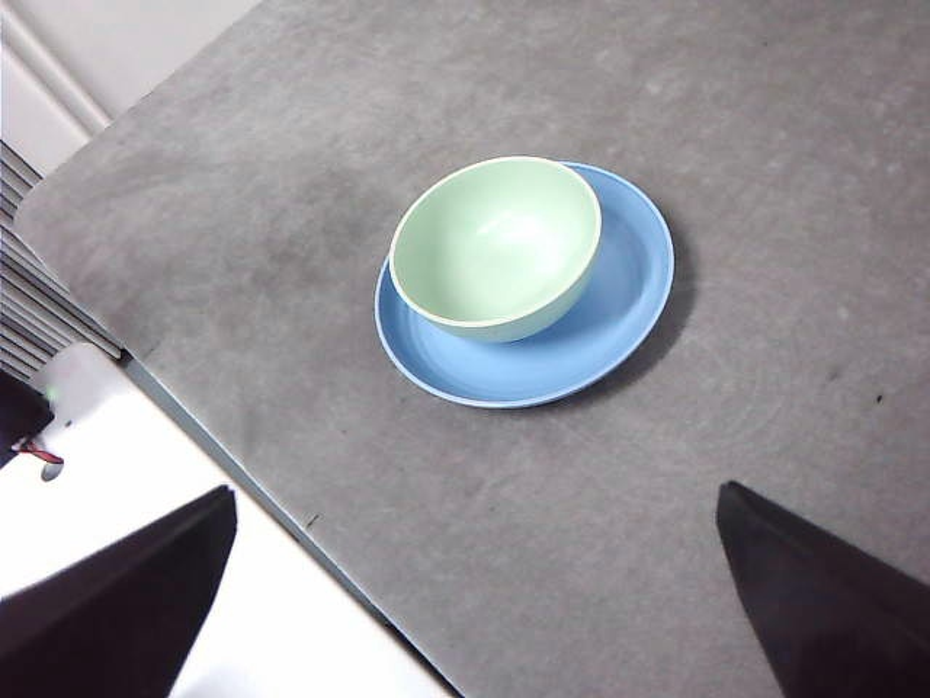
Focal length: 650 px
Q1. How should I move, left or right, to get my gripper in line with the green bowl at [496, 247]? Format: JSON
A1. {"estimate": "right"}

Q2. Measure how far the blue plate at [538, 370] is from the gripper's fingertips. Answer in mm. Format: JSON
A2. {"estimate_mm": 286}

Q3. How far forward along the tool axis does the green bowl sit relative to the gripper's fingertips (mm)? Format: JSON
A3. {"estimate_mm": 351}

